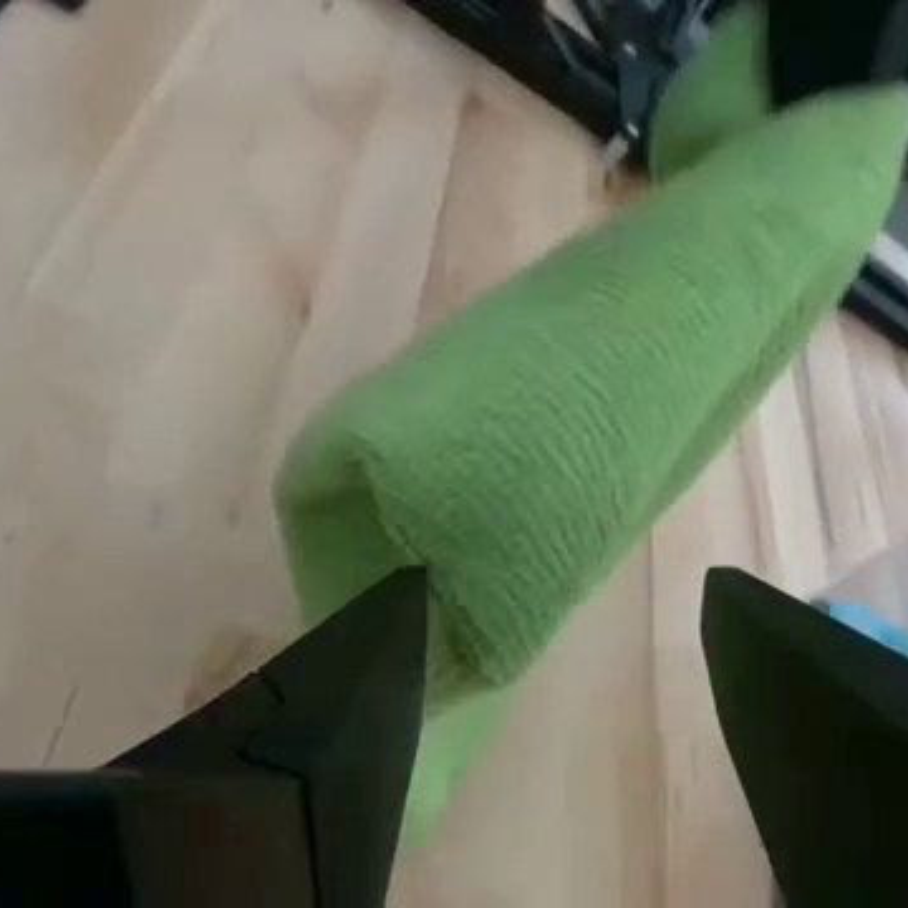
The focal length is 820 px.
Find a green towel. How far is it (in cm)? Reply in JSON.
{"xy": [493, 465], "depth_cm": 10.0}
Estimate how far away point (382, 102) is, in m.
0.43
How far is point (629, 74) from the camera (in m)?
0.57
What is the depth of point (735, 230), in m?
0.12
